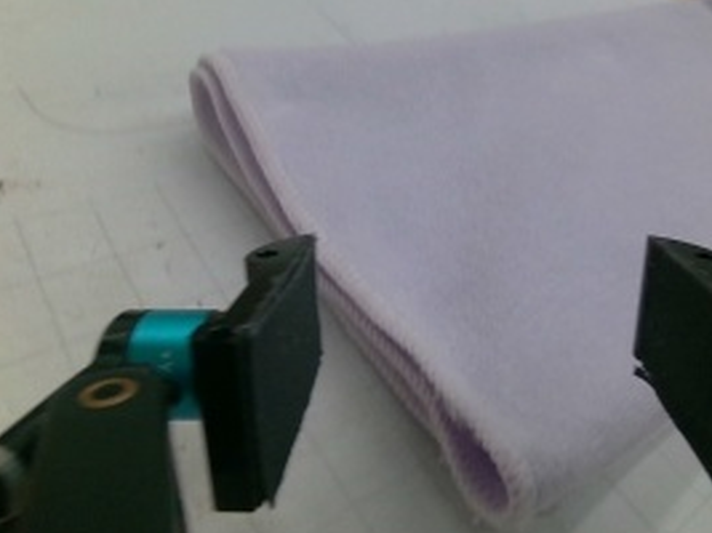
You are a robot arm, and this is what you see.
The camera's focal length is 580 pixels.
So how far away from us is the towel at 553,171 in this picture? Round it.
21 centimeters

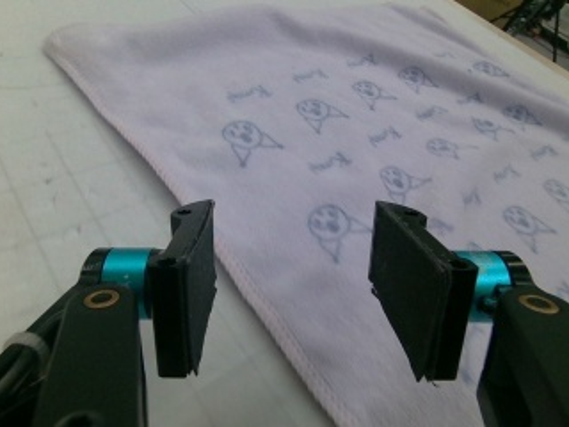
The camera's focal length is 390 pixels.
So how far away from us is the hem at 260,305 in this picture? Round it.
13 centimeters

